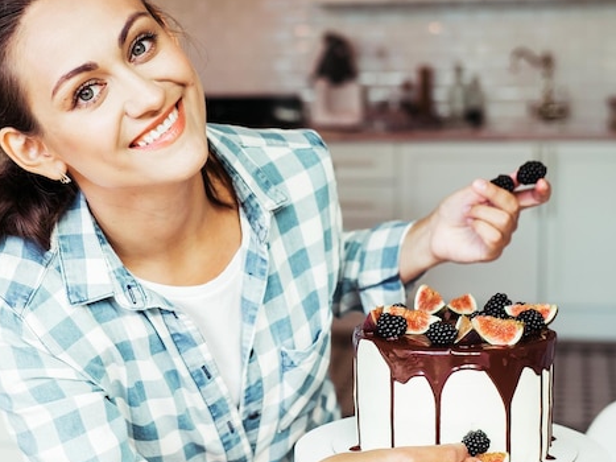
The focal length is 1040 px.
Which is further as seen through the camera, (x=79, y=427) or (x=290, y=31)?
(x=290, y=31)

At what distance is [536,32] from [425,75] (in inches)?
23.5

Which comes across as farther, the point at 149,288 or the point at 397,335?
the point at 149,288

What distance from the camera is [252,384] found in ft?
4.72

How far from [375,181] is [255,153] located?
129 inches

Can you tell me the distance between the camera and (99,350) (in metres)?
1.29

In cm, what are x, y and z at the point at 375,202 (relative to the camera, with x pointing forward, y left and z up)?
(485, -31, 13)

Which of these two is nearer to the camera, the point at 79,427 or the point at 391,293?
the point at 79,427

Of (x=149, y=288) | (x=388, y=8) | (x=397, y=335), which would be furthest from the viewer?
(x=388, y=8)

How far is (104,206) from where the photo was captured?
140 centimetres

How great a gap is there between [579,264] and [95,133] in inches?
151

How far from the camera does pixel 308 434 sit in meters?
1.23

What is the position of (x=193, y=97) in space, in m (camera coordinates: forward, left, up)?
(1.30, 0.14, 0.17)

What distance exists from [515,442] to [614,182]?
3.73 m

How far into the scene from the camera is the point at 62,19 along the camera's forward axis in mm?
1235

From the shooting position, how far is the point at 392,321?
3.79 ft

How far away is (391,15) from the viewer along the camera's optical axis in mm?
5421

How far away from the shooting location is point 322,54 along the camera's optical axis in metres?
5.33

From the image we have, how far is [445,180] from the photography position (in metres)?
4.75

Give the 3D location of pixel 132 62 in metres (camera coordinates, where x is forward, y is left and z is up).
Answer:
(1.26, 0.21, 0.20)

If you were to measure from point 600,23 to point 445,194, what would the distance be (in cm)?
128

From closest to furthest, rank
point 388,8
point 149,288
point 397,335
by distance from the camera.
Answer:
1. point 397,335
2. point 149,288
3. point 388,8

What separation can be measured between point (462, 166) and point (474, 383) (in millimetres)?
3680
